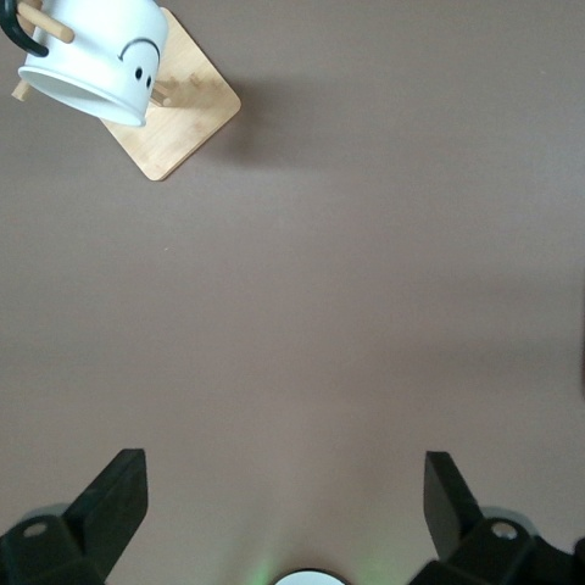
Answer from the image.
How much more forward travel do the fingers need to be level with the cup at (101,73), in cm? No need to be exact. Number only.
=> 19
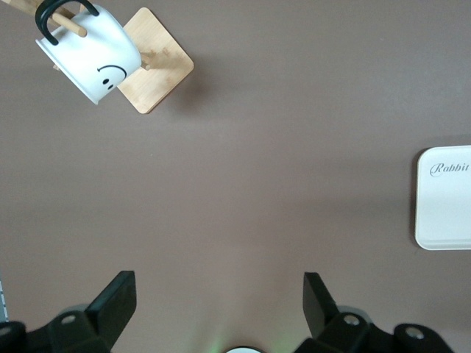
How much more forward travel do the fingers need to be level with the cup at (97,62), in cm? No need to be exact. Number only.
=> 18
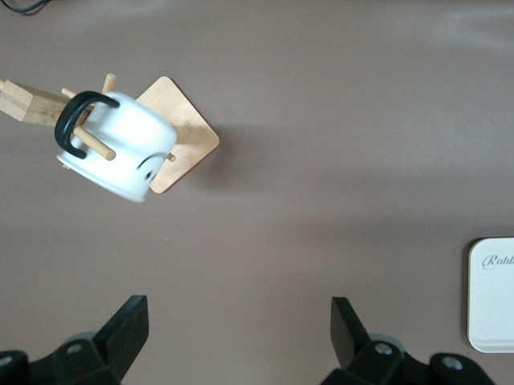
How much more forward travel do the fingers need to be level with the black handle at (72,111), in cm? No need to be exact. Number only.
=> 11
